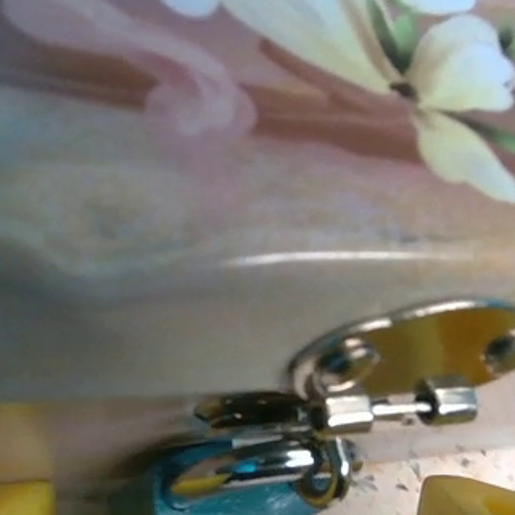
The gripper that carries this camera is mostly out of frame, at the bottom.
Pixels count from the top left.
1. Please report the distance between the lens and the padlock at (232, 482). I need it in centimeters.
Its depth is about 9.0 cm.
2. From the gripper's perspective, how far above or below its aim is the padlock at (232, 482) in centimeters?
Target offset 0.6 cm up.
